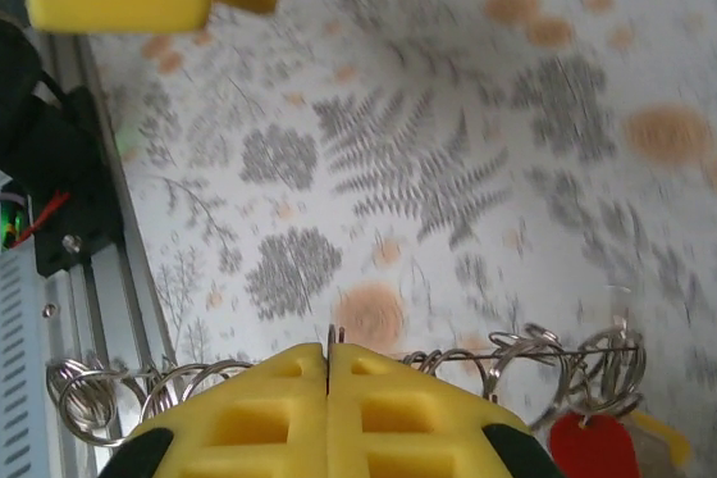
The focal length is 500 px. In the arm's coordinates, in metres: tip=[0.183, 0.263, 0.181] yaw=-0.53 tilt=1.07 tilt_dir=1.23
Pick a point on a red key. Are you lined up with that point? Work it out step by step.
Red key: pixel (592, 449)
Spot straight below the gripper: (449, 456)
Error right in the image ≈ 0.060 m
Error up in the image ≈ -0.001 m
Image right, in the arm's axes = (cos(yaw), sin(yaw)) = (cos(-0.53), sin(-0.53)) = (0.863, -0.506)
Image up, in the arm's axes = (-sin(yaw), cos(yaw)) = (0.506, 0.863)
Move = error right × image right + error up × image up = 0.060 × (0.863, -0.506) + (-0.001) × (0.506, 0.863) = (0.051, -0.031) m
Goal = tip + move = (0.183, 0.263) + (0.051, -0.031) = (0.234, 0.232) m
Length of the move = √(0.051² + (-0.031)²) = 0.060 m
Lined up (within 0.02 m)? 0.060 ≥ 0.02, so no
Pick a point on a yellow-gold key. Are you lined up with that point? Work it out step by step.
Yellow-gold key: pixel (663, 433)
Spot straight below the gripper: (449, 456)
Error right in the image ≈ 0.090 m
Error up in the image ≈ 0.005 m
Image right, in the arm's axes = (cos(yaw), sin(yaw)) = (cos(-0.53), sin(-0.53)) = (0.863, -0.506)
Image up, in the arm's axes = (-sin(yaw), cos(yaw)) = (0.506, 0.863)
Move = error right × image right + error up × image up = 0.090 × (0.863, -0.506) + 0.005 × (0.506, 0.863) = (0.080, -0.041) m
Goal = tip + move = (0.183, 0.263) + (0.080, -0.041) = (0.263, 0.222) m
Length of the move = √(0.080² + (-0.041)²) = 0.090 m
Lined up (within 0.02 m)? 0.090 ≥ 0.02, so no
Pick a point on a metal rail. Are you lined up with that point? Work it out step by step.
Metal rail: pixel (46, 345)
Spot straight below the gripper: (449, 456)
Error right in the image ≈ -0.260 m
Error up in the image ≈ 0.078 m
Image right, in the arm's axes = (cos(yaw), sin(yaw)) = (cos(-0.53), sin(-0.53)) = (0.863, -0.506)
Image up, in the arm's axes = (-sin(yaw), cos(yaw)) = (0.506, 0.863)
Move = error right × image right + error up × image up = -0.260 × (0.863, -0.506) + 0.078 × (0.506, 0.863) = (-0.185, 0.199) m
Goal = tip + move = (0.183, 0.263) + (-0.185, 0.199) = (-0.002, 0.462) m
Length of the move = √((-0.185)² + 0.199²) = 0.272 m
Lined up (within 0.02 m)? 0.272 ≥ 0.02, so no
